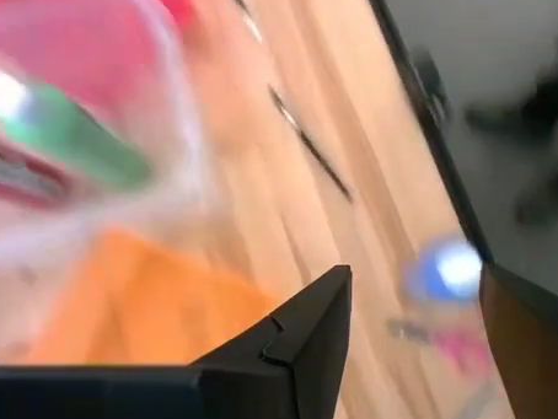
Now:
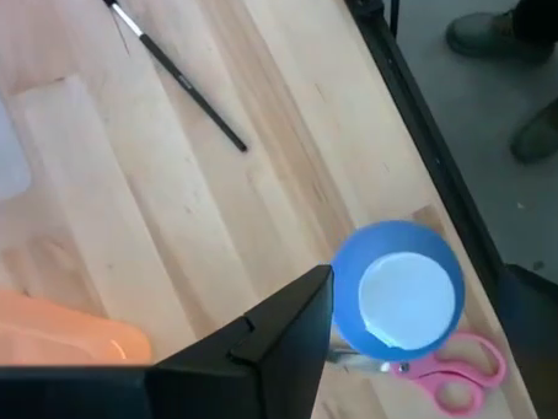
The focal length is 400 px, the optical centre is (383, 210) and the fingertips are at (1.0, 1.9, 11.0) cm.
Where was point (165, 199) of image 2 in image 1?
[300, 227]
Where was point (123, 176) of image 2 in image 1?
[277, 212]
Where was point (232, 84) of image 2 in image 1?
[344, 157]
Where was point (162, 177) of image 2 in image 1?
[300, 214]
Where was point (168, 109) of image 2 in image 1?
[307, 173]
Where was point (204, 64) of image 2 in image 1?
[330, 146]
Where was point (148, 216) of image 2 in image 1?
[289, 235]
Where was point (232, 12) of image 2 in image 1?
[348, 115]
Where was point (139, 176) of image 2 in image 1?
[286, 212]
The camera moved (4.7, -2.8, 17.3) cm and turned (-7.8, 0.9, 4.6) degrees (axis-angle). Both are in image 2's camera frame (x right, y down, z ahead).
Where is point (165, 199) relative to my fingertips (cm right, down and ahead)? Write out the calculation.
Same point in image 1: (300, 227)
Lens distortion: small
Without the rotation = (300, 227) rotated by (7.8, -0.9, -4.6) degrees = (293, 179)
Parallax in x = 293 - 165 = 128 px
Pixels from centre = 293 - 383 = -90 px
Depth = (focal length * move right - pixels from centre * move ahead) / parallax = (400 * 4.7 - (-90) * 17.3) / 128 = (1880 - (-1557)) / 128 = 3437 / 128 = 26.9 cm
Right of the camera = (x - centre x) * depth / focal length = (165 - 383) * 26.9 / 400 = -14.7 cm
Down from the camera = (y - centre y) * depth / focal length = (199 - 210) * 26.9 / 400 = -0.7 cm
Offset = (right, down, depth) - fingertips = (-14.7, -0.7, 26.9) - (1.0, 1.9, 11.0) = (-15.7, -2.6, 15.9) cm
Between the fingers? no
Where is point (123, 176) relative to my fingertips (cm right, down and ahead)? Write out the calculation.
Same point in image 1: (277, 212)
Lens distortion: small
Without the rotation = (277, 212) rotated by (7.8, -0.9, -4.6) degrees = (268, 166)
Parallax in x = 268 - 123 = 145 px
Pixels from centre = 268 - 383 = -115 px
Depth = (focal length * move right - pixels from centre * move ahead) / parallax = (400 * 4.7 - (-115) * 17.3) / 145 = (1880 - (-1989.5)) / 145 = 3869.5 / 145 = 26.7 cm
Right of the camera ~ -17.6 cm
Down from the camera ~ -2.3 cm
Offset = (right, down, depth) - fingertips = (-17.6, -2.3, 26.7) - (1.0, 1.9, 11.0) = (-18.6, -4.2, 15.7) cm
Between the fingers? no
